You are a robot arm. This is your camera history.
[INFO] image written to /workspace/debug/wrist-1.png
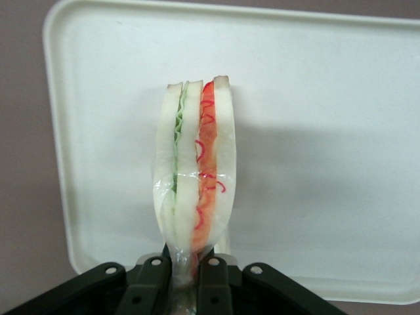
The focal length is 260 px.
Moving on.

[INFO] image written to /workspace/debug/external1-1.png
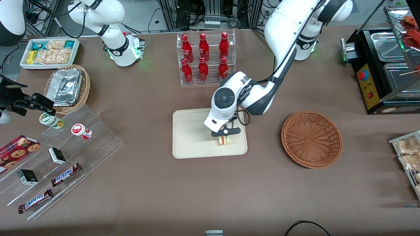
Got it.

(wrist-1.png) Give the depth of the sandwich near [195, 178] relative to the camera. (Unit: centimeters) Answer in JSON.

{"estimate_cm": 14.6}

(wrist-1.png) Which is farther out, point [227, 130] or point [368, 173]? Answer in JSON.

{"estimate": "point [368, 173]"}

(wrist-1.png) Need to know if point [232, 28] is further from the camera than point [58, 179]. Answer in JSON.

{"estimate": false}

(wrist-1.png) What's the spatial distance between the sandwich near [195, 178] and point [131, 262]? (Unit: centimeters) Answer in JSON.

{"estimate_cm": 17.5}

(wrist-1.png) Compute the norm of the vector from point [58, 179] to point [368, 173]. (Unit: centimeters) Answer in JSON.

{"estimate_cm": 29.5}

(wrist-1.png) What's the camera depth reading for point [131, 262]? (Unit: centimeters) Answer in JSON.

{"estimate_cm": 27.0}

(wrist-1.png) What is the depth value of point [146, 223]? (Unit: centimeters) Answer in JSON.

{"estimate_cm": 25.6}

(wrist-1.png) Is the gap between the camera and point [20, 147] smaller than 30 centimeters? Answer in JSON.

{"estimate": true}

